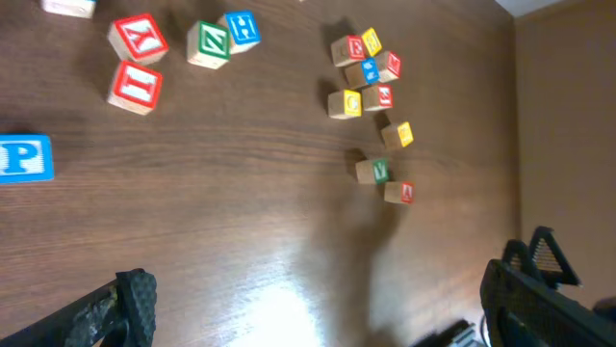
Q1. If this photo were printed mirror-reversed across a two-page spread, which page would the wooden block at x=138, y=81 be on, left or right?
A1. Right

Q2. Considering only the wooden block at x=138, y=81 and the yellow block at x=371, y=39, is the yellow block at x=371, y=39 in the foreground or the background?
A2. The background

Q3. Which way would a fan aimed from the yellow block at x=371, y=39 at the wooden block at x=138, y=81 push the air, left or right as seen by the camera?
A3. Left

